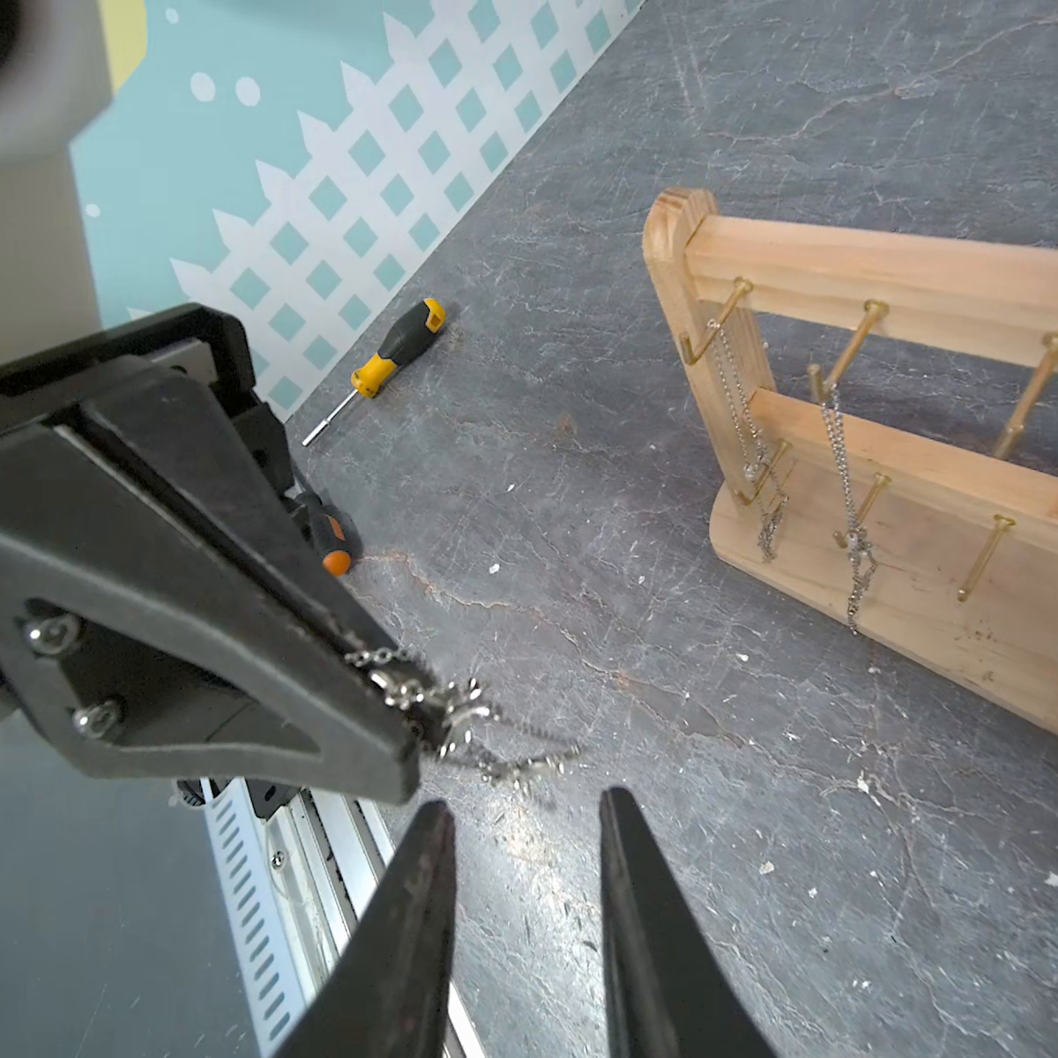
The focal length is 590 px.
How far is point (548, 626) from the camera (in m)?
0.37
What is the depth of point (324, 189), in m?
0.61
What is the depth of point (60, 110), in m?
0.08
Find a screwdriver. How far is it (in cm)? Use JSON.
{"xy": [414, 332], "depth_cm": 54.1}
